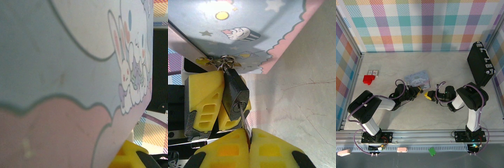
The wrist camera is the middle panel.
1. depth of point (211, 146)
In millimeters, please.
67 mm
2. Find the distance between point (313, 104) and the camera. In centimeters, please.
12.8 cm
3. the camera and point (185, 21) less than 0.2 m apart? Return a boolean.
True
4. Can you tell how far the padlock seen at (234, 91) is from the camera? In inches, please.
3.8 in
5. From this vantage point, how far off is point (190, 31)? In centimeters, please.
7.4 cm
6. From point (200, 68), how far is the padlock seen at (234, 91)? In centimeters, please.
10.8 cm
